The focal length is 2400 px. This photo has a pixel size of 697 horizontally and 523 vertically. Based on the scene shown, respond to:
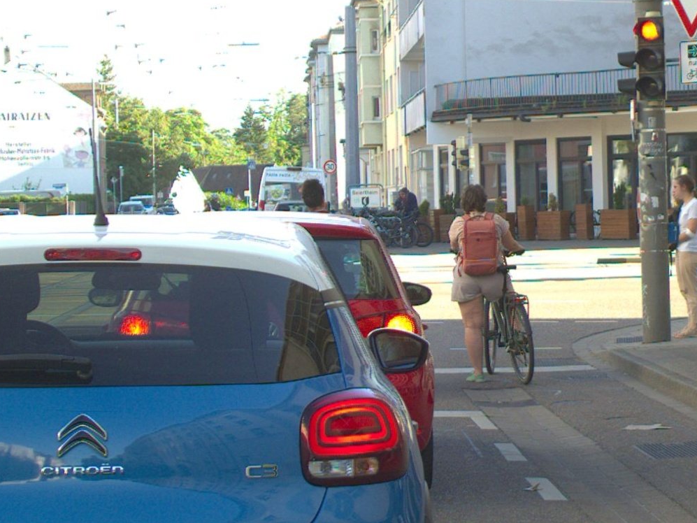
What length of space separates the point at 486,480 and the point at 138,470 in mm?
7800

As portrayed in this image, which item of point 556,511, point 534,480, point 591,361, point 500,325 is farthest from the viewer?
point 591,361

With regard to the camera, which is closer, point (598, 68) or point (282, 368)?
point (282, 368)

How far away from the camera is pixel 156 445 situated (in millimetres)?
5625

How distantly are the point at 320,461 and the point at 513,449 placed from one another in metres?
9.39

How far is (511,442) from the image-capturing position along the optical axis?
15.5 m

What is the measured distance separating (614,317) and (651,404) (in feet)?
35.1

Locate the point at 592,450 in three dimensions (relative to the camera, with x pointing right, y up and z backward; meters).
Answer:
(1.54, -1.18, -15.07)

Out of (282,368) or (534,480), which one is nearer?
(282,368)

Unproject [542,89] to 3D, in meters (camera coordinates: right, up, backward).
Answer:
(6.00, 5.27, -73.79)

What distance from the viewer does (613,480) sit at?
44.1 feet

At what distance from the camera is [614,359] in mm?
22720

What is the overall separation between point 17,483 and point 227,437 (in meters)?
0.50

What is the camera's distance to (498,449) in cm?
1501

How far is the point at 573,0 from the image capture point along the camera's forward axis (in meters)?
73.8

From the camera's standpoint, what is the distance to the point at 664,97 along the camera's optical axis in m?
73.9

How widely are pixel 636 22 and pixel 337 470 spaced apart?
227 feet

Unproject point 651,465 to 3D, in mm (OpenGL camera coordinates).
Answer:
(1768, -1185, -13970)

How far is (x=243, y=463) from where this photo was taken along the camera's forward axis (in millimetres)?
5670

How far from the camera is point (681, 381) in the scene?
18701 mm

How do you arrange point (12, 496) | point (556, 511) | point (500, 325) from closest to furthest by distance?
point (12, 496)
point (556, 511)
point (500, 325)

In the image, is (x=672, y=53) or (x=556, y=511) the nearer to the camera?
(x=556, y=511)

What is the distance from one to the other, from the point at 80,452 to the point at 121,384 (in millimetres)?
204
